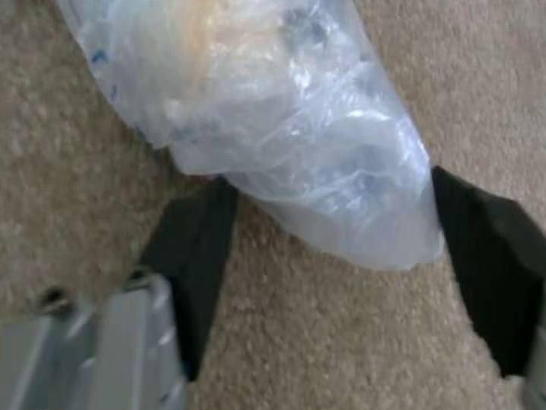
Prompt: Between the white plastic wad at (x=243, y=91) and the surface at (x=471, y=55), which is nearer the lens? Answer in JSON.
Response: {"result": "white plastic wad at (x=243, y=91)"}

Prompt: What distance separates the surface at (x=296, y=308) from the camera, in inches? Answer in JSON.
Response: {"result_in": 6}

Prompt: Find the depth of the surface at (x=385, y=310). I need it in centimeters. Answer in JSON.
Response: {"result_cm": 17}

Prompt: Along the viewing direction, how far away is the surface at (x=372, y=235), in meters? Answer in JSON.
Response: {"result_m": 0.12}

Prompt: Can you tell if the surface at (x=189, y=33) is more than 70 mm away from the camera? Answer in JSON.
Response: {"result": true}

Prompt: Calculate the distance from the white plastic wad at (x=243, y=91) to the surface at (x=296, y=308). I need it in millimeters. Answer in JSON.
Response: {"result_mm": 77}

